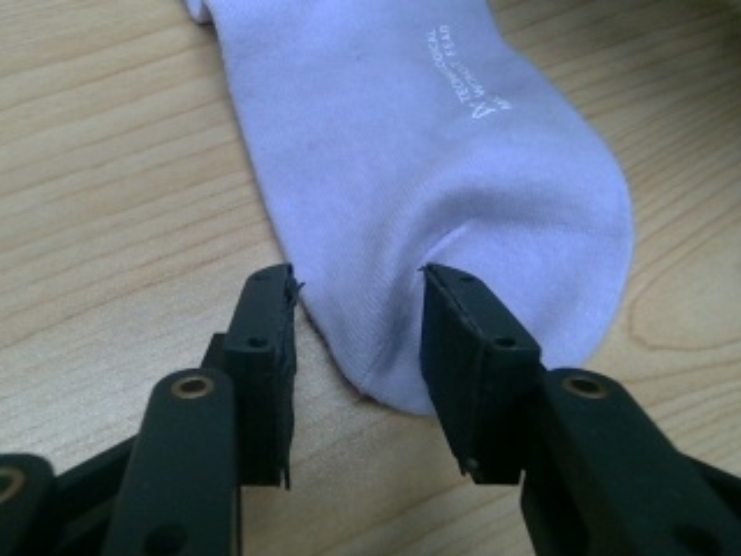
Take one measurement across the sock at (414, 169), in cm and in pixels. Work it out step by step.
True span ≈ 7.7 cm
Endpoints: (273, 225), (571, 109)
Span in the image = √((571 - 273)² + (225 - 109)²) = 320 px
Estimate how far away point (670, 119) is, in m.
0.143
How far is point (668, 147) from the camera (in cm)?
13.9
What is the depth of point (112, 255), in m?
0.118
